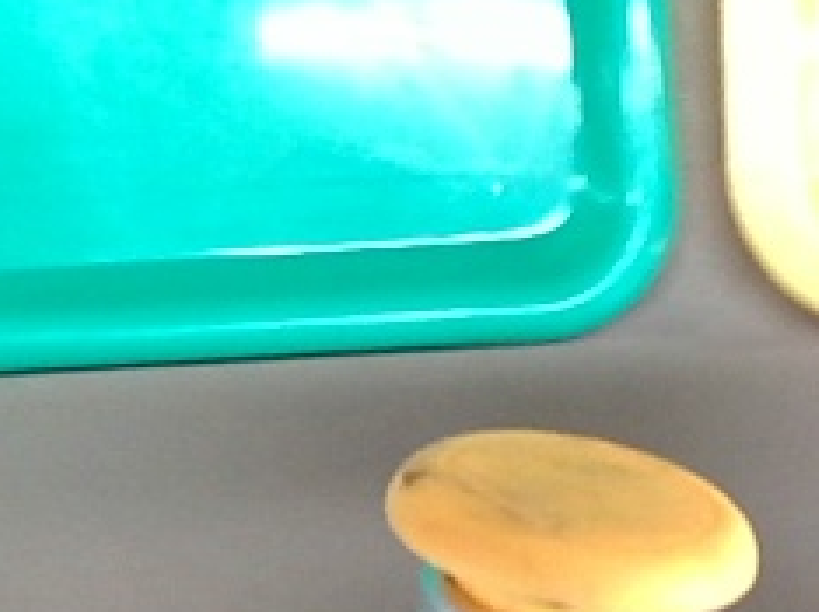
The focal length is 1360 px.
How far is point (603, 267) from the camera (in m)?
0.289
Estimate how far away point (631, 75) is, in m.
0.286
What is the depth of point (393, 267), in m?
0.300
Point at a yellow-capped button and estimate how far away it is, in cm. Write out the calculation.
Position in the image: (572, 540)
Endpoints: (391, 519), (756, 564)
Span in the image = sqrt((756 - 391)^2 + (564 - 519)^2) = 368 px
Physical span: about 3.9 cm
Distance from the camera = focal length * physical span / span in the image = 1360 * 3.9 / 368 = 14.4 cm
